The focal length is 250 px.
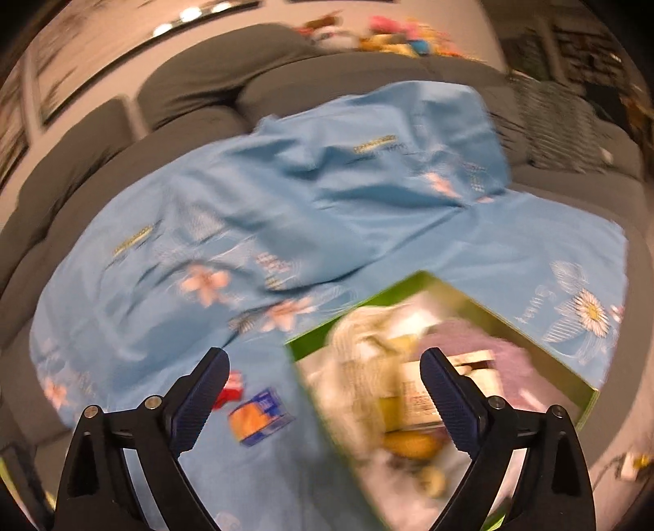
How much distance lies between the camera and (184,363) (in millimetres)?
453

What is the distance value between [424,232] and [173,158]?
616 mm

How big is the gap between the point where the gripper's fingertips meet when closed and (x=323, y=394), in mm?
109

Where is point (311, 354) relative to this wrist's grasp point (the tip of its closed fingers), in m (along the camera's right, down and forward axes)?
(-0.018, 0.059, 0.178)

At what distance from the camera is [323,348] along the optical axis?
12.22 inches

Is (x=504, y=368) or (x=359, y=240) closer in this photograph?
(x=504, y=368)

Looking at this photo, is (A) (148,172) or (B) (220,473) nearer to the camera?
(B) (220,473)

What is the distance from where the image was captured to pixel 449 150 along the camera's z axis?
51.2 cm

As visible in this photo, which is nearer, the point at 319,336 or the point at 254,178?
the point at 319,336

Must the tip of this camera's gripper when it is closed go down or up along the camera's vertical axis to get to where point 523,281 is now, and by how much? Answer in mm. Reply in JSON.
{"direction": "up", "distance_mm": 33}

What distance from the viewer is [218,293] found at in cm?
42.6

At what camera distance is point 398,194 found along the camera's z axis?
50.1cm

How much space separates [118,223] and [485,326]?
2.172 ft

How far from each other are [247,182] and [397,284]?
30.3 centimetres

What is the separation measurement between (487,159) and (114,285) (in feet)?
2.96

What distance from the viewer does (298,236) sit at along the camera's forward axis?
1.448ft

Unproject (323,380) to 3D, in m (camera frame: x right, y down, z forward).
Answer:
(-0.002, 0.096, 0.225)

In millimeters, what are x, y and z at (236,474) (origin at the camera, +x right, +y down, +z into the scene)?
(-109, 243, 229)

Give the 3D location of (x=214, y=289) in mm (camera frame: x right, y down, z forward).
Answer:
(-198, 19, 423)

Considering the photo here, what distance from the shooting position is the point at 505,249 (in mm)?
378

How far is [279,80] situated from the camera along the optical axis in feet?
1.74

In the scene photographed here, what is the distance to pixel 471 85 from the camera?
2.120 ft

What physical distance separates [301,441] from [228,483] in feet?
0.38

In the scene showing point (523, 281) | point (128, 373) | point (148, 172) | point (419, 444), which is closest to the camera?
point (419, 444)

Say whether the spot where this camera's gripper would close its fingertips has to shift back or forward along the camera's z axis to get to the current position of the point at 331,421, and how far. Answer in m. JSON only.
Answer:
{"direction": "forward", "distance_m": 0.063}

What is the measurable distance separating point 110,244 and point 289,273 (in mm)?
398

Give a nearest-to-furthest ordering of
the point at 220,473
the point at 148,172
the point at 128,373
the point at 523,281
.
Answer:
1. the point at 220,473
2. the point at 523,281
3. the point at 128,373
4. the point at 148,172
